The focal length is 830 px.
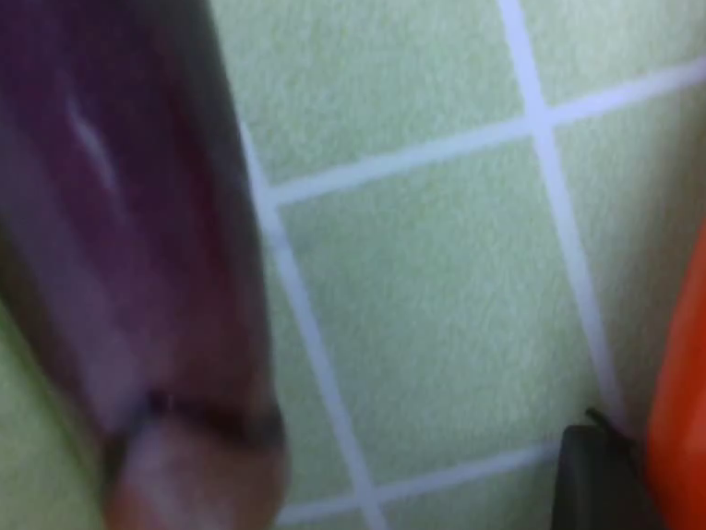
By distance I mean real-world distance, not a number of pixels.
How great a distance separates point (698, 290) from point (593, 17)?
36mm

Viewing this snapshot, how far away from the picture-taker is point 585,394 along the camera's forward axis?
0.11 m

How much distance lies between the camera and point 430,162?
110 mm

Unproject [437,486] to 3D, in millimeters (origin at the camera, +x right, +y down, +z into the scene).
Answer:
(12, 32, 119)

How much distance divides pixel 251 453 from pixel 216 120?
0.122 feet

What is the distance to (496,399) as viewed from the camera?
0.377 ft

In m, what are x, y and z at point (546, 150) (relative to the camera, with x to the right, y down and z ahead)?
(0.025, -0.015, 0.107)

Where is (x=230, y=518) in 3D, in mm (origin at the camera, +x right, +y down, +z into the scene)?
(-14, 29, 95)

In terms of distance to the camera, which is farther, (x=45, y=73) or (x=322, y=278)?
(x=322, y=278)

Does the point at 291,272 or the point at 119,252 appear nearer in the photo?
the point at 119,252

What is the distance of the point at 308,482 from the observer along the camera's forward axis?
0.12 meters

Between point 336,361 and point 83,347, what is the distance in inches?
1.55

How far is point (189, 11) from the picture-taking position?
0.291 feet

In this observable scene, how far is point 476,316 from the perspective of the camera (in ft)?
0.37

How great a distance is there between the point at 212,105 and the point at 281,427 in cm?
3.9

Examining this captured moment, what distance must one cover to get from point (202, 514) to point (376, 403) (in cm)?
3.3

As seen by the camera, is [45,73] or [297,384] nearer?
[45,73]

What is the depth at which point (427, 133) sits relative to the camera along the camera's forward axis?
10.9cm

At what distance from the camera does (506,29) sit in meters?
0.10

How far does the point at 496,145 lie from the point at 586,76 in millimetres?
14

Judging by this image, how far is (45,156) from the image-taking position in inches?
3.19
